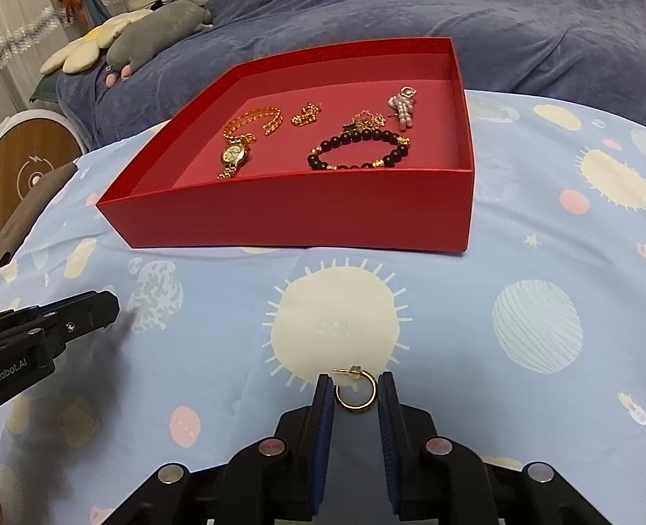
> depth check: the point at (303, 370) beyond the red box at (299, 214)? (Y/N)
N.
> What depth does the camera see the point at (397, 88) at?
29.3cm.
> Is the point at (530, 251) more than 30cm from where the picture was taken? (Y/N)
N.
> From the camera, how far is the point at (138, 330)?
17.9cm.
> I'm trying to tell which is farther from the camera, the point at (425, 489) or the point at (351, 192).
The point at (351, 192).
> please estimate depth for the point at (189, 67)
75.6cm.
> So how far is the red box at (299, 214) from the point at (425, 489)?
13.1cm.
